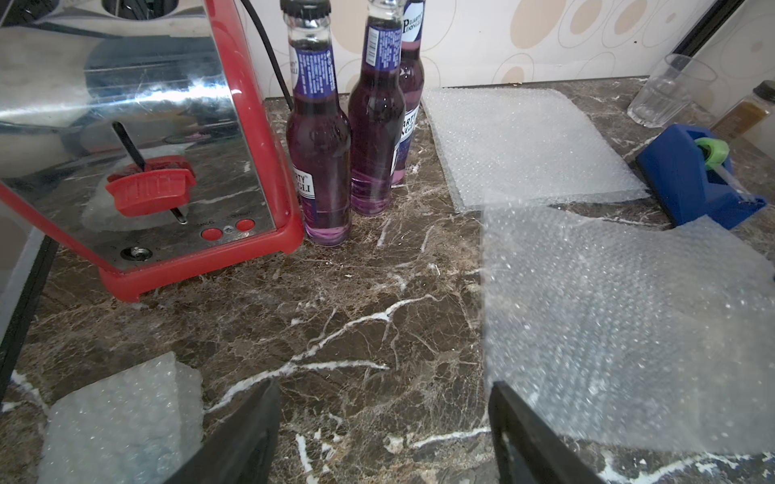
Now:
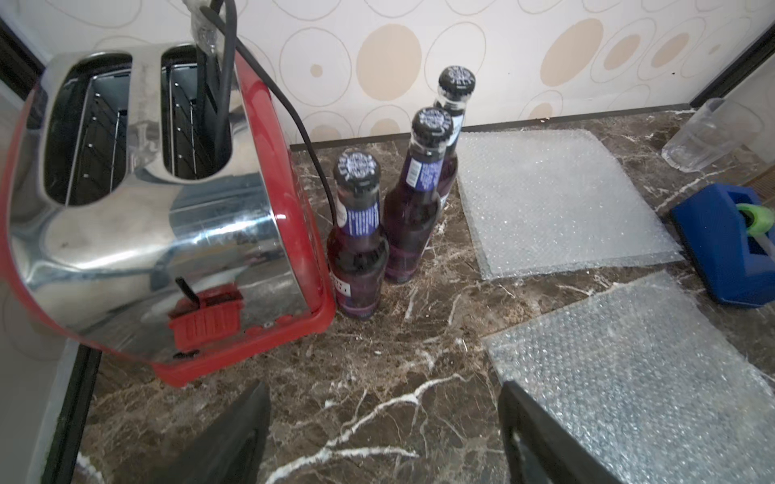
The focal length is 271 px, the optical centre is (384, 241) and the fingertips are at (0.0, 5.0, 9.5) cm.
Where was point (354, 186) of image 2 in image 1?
[300, 9]
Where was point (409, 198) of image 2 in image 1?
[371, 84]
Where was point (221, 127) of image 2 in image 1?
out of view
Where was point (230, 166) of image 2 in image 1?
[176, 17]
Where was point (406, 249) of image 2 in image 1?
[374, 157]
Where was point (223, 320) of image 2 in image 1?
[169, 184]
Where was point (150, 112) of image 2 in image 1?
out of view
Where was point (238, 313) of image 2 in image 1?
[187, 185]
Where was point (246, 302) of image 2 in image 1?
[197, 183]
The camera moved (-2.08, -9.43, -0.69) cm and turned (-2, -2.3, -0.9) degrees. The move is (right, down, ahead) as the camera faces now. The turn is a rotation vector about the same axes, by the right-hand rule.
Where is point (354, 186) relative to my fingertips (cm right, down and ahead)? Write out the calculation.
Match in image 1: (300, 9)
Lens distortion: small
Corrected for the turn = (300, 9) rotated by (2, 2.3, 0.9) degrees = (313, -6)
Disparity in y = -6 − 186 = -192 px
Pixels from centre = -6 − 241 = -247 px
Depth = (focal length × move down − pixels from centre × move ahead) / disparity = (271 × (-9.43) − (-247) × (-0.69)) / (-192) = (-2555.53 − 170.43) / (-192) = -2725.96 / (-192) = 14.2 cm
Right of the camera ≈ -1.5 cm
Down from the camera ≈ -2.7 cm
Offset = (right, down, depth) − fingertips = (-1.5, -2.7, 14.2) − (0.0, 5.0, 9.5) = (-1.5, -7.7, 4.7) cm
Between the fingers? no
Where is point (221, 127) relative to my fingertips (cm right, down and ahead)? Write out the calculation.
Match in image 1: out of view, so can't triangulate
Estimated depth ≈ 19.0 cm
Right of the camera ≈ -11.4 cm
Down from the camera ≈ -7.5 cm
Offset = (right, down, depth) − fingertips = (-11.4, -7.5, 19.0) − (0.0, 5.0, 9.5) = (-11.4, -12.5, 9.5) cm
Between the fingers? no
